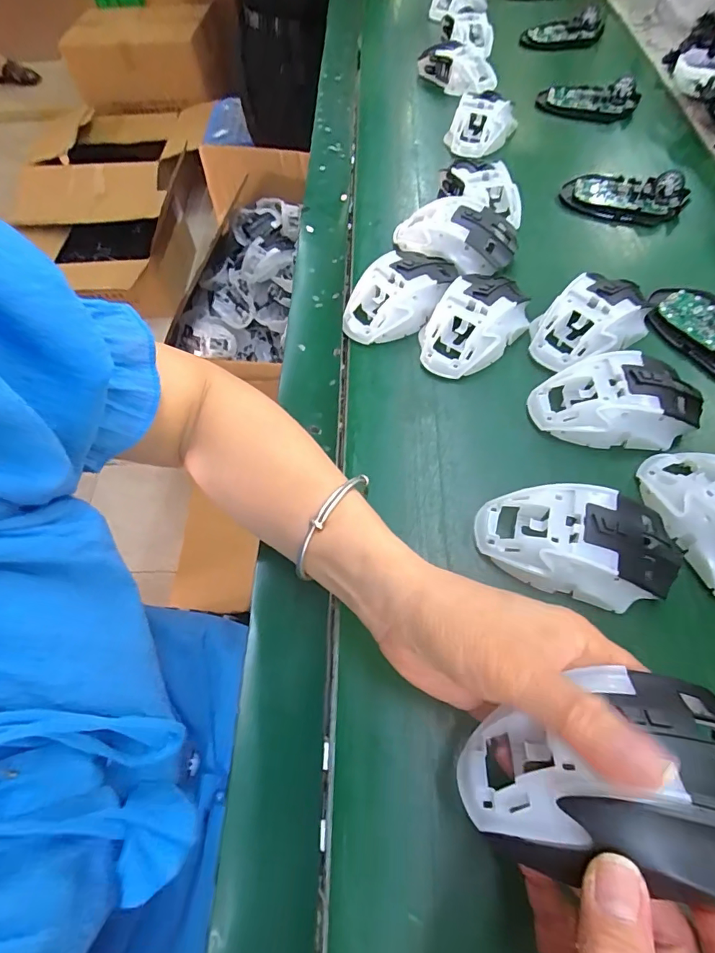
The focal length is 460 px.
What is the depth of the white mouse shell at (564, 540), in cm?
28.3
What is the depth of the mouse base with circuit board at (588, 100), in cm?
55.7
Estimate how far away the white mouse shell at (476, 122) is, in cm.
53.0
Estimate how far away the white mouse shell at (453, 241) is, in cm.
43.9
